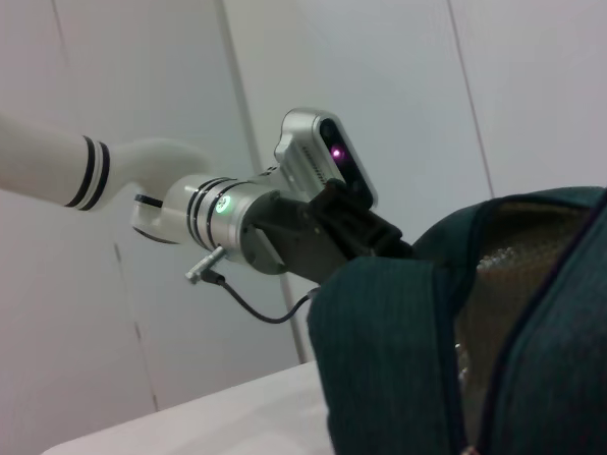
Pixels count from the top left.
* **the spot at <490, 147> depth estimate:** 0.72 meters
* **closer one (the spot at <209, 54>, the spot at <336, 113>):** the spot at <336, 113>
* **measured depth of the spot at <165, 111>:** 1.43 meters
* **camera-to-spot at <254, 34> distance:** 1.25 meters
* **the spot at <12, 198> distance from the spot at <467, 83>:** 1.08 meters
